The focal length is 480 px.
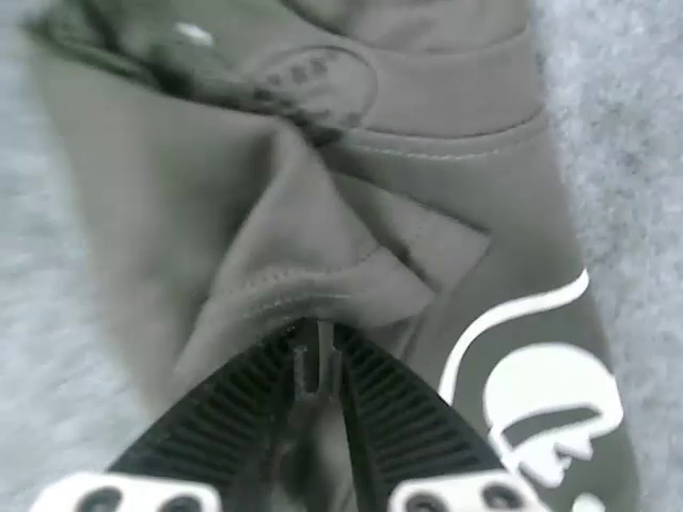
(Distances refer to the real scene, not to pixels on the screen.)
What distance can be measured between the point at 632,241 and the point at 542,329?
36 mm

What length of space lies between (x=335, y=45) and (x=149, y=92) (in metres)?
0.045

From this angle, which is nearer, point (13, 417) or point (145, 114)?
point (145, 114)

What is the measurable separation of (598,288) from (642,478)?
0.080 meters

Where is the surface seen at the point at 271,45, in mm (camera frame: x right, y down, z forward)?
(-19, -50, 113)

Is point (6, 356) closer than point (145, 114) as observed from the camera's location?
No

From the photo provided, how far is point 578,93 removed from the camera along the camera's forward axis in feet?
0.407

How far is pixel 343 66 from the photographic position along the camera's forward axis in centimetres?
11.5

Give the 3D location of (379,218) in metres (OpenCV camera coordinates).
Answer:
(0.007, -0.010, 0.126)

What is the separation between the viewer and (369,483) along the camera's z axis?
82 mm

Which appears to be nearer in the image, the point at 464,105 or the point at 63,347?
the point at 464,105

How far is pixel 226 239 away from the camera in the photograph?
0.422 ft

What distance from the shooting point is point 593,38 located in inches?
4.72

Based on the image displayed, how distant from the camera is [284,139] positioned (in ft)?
0.386

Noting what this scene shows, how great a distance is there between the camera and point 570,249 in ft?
0.432

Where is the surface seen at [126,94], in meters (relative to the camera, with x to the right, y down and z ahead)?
(-0.054, -0.038, 0.115)

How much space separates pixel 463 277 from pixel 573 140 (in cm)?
4.6

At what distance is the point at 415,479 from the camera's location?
3.15 inches

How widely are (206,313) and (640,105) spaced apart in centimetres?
12.8

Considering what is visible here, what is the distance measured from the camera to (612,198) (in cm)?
13.4

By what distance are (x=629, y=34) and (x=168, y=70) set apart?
0.114 metres
